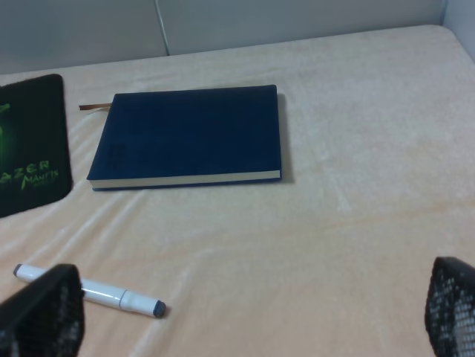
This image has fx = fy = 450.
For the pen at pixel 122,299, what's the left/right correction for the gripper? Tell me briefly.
About 0.095 meters to the left.
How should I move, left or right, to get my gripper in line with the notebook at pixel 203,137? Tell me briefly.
Going by the photo, left.
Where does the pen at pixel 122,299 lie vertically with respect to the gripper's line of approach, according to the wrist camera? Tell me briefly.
0.171 meters down.
